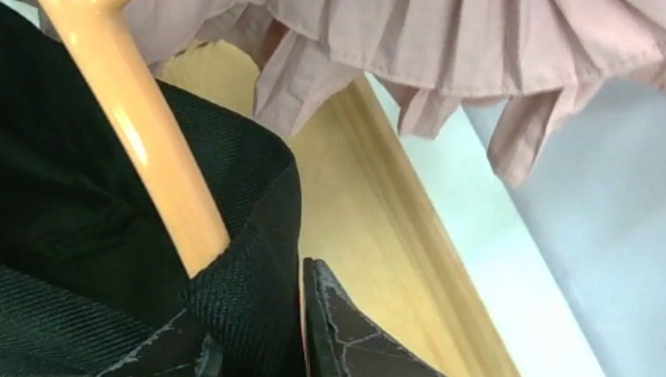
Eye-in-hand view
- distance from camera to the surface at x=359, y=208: 53.2 cm
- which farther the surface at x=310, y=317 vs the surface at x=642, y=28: The surface at x=642, y=28
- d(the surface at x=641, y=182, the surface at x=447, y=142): 17.2 cm
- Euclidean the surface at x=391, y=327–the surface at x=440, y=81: 30.4 cm
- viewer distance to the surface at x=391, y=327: 52.3 cm
